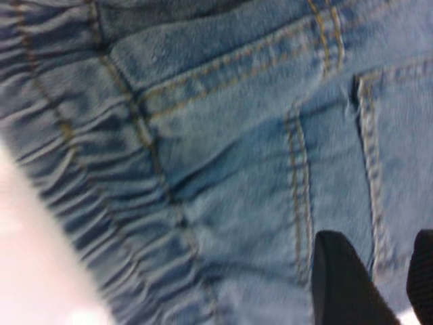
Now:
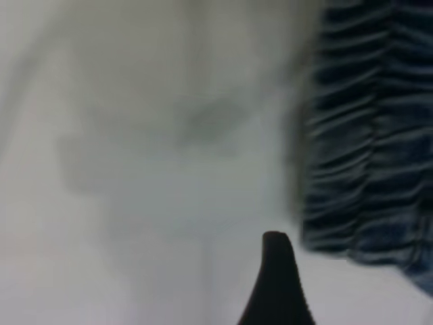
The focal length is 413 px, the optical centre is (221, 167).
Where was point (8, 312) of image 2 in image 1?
out of view
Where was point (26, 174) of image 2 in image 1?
out of view
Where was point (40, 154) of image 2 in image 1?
out of view
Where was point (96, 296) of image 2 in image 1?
out of view
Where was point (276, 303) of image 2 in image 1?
on the gripper
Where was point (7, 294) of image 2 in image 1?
out of view
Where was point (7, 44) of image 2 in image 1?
out of view
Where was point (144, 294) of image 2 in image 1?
out of view
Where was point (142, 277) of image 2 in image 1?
out of view
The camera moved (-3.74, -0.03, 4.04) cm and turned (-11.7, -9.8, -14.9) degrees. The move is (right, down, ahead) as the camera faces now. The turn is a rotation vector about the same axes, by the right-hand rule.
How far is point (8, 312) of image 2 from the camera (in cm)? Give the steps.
Match in image 1: out of view, so can't triangulate
Depth by eye ~ 14.0 cm
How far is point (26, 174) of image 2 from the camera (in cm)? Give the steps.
Match in image 1: out of view, so can't triangulate
Depth by eye ~ 12.0 cm
